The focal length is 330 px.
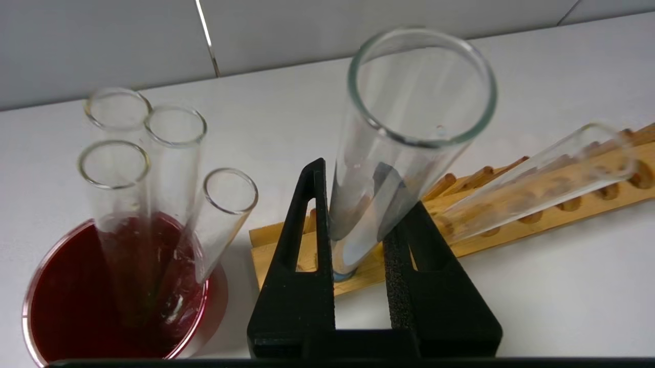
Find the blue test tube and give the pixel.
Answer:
[389, 168]

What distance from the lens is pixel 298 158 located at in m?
0.289

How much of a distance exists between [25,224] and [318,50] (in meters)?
0.284

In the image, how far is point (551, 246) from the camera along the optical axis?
28.1 centimetres

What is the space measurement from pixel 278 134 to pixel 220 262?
0.394 feet

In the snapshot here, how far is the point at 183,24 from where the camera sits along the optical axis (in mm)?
258

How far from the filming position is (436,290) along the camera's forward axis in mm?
75

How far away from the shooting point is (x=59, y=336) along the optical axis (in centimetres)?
15.9

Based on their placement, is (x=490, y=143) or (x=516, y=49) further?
(x=516, y=49)

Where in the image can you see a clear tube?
(537, 184)

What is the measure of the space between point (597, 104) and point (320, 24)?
304mm

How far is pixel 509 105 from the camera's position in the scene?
33.5 centimetres

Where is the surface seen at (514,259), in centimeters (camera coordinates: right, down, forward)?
(15.9, 6.5, 27.3)

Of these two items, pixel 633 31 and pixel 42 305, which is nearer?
pixel 42 305

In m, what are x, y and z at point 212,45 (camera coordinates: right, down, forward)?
(-0.097, -0.118, 0.285)

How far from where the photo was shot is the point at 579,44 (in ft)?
1.249

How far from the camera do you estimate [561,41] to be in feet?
1.244

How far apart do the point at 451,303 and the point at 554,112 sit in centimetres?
35.2

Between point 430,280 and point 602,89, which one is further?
point 602,89

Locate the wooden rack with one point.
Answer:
(511, 225)
